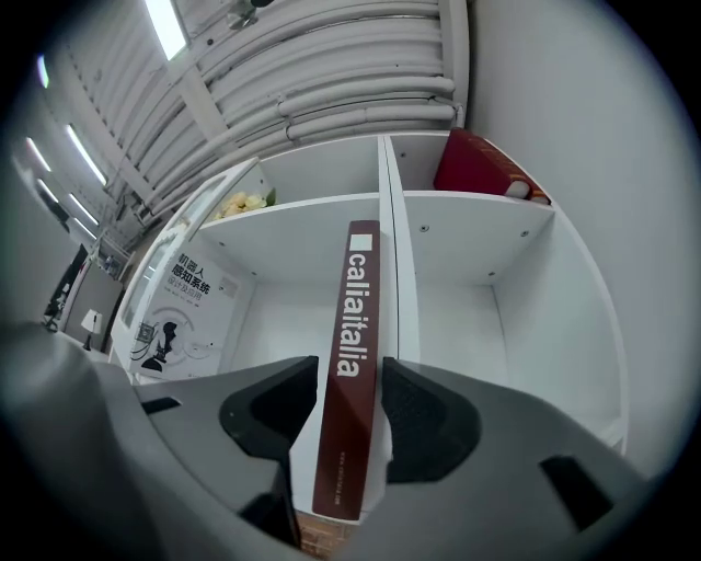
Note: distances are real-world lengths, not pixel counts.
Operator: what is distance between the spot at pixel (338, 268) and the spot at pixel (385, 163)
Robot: Roughly 22.8 centimetres in a straight line.
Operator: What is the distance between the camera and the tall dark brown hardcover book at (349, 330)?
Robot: Somewhere near 10.8 centimetres.
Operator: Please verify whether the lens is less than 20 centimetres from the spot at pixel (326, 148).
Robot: no
